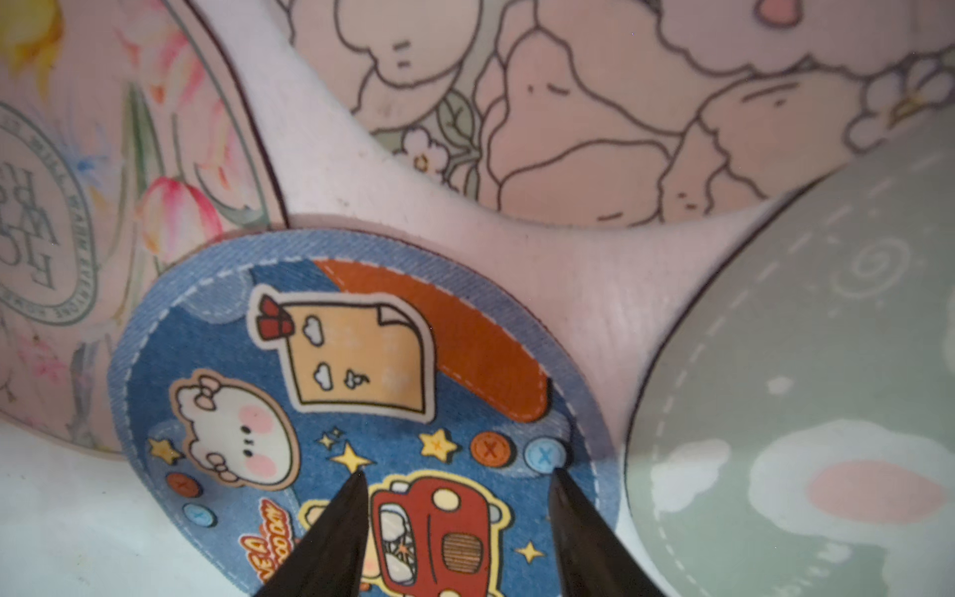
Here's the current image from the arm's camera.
Shift needed to aim at the coaster at <316, 355>, excluding any forward motion? Answer: I'd say 0.049m to the left and 0.023m up.
How far past the fingertips, in the pointing direction, is the coaster at <316, 355>? Answer: Roughly 0.027m.
